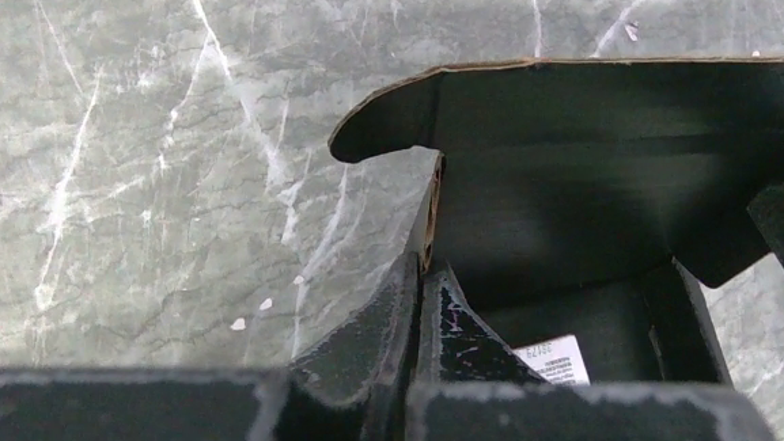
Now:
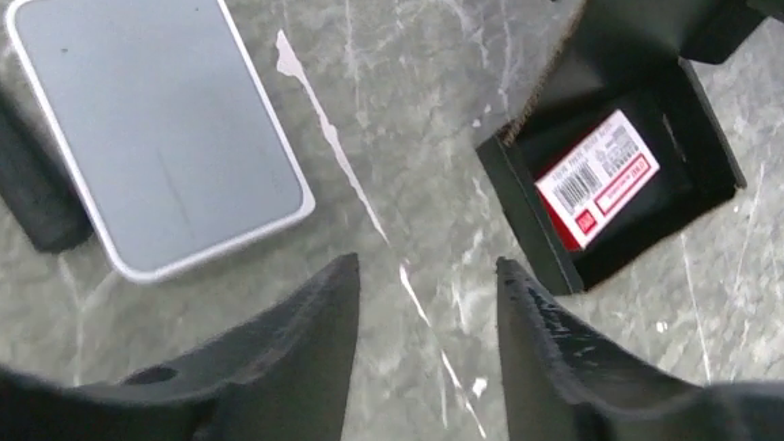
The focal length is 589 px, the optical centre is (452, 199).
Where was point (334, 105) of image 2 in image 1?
[3, 270]
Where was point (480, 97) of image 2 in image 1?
[259, 285]
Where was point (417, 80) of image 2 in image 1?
[161, 249]
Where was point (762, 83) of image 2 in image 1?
[757, 312]
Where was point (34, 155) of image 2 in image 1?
out of view
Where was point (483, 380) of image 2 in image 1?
out of view
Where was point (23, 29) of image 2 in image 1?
out of view
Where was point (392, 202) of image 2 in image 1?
hidden
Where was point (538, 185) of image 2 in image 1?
out of view
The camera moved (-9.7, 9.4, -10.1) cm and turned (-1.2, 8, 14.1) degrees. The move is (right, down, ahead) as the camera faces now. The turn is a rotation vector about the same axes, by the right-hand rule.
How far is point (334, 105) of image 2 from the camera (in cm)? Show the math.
Match in image 1: (3, 270)
Lens distortion: small
Without the rotation = (3, 270) rotated by (1.2, -8, -14.1) degrees = (-105, 397)
Disparity in x = -105 - 334 = -439 px
Pixels from centre = -105 - 452 = -557 px
Depth = (focal length × move right - pixels from centre × move ahead) / disparity = (589 × (-9.7) - (-557) × (-10.1)) / (-439) = (-5713.3 - 5625.7) / (-439) = -11339 / (-439) = 25.8 cm
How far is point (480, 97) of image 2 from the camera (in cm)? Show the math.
Match in image 1: (259, 285)
Lens distortion: small
Without the rotation = (259, 285) rotated by (1.2, -8, -14.1) degrees = (192, 334)
Disparity in x = 192 - 480 = -288 px
Pixels from centre = 192 - 452 = -260 px
Depth = (focal length × move right - pixels from centre × move ahead) / disparity = (589 × (-9.7) - (-260) × (-10.1)) / (-288) = (-5713.3 - 2626) / (-288) = -8339.3 / (-288) = 29.0 cm
